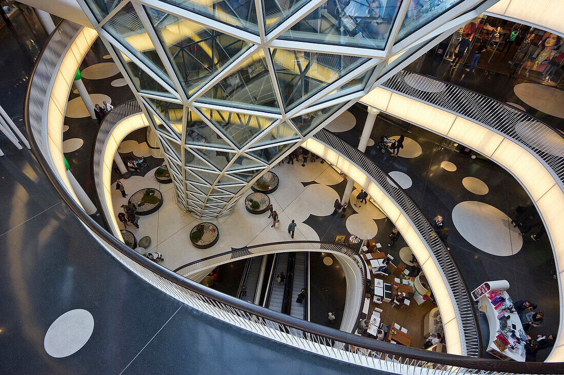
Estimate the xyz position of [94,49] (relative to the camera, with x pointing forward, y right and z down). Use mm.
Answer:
(27656, -17351, -12793)

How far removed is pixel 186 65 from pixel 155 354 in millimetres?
6841

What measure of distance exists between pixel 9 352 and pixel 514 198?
2309cm

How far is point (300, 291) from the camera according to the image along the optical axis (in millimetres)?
21562

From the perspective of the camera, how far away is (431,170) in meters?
19.9

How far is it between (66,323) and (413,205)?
14.9 meters

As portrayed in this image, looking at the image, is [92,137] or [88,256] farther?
[92,137]

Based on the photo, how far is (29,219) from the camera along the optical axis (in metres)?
7.54

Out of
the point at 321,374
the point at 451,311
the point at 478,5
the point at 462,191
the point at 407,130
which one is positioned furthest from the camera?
the point at 407,130

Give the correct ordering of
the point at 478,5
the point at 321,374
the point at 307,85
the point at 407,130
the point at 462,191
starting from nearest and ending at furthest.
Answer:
the point at 321,374, the point at 478,5, the point at 307,85, the point at 462,191, the point at 407,130

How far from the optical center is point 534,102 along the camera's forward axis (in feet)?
55.0

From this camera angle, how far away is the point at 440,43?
1931 cm

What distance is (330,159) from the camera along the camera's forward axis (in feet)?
66.5

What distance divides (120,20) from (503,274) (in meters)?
18.6

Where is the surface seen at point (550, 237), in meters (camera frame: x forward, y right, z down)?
(12.09, 10.86, 2.02)

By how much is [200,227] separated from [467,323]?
15.4 m

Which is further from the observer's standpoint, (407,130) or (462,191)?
(407,130)

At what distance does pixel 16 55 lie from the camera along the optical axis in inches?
584

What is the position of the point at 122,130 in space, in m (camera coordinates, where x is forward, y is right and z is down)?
(19.36, -10.32, -3.71)

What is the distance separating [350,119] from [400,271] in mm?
12212

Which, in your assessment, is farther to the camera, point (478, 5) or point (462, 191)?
point (462, 191)

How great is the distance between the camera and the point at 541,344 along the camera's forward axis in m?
11.7

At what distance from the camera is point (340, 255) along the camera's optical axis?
19281 millimetres
